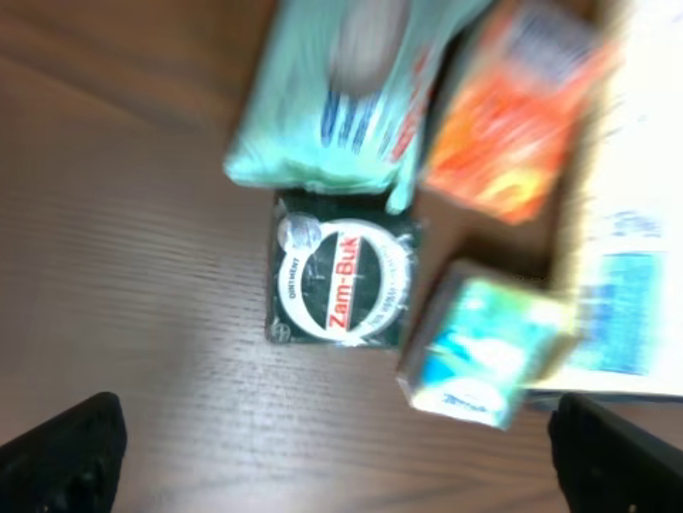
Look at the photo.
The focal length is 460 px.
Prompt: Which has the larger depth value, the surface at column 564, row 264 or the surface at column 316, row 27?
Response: the surface at column 564, row 264

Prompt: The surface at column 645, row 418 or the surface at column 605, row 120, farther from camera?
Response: the surface at column 645, row 418

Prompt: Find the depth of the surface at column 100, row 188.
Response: 19.4 cm

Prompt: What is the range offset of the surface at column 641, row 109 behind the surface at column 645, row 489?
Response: 11.9 cm

